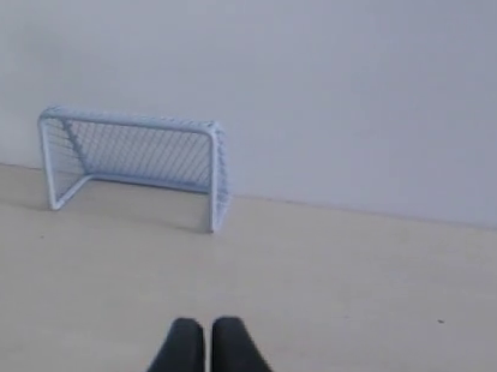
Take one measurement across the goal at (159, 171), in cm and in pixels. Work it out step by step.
True span ≈ 20.6 cm
Endpoints: (43, 161), (227, 178)
Apparent span = √((227 − 43)² + (178 − 161)²) = 185 px
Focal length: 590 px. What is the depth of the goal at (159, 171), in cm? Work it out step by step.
Distance = focal length × true span / apparent span = 590 × 20.6 / 185 = 65.7 cm
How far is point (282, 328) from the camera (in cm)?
52.0
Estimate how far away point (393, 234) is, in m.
0.650
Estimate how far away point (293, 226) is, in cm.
66.5
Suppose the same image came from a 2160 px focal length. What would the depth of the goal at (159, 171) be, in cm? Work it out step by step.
Distance = focal length × true span / apparent span = 2160 × 20.6 / 185 = 240.5 cm
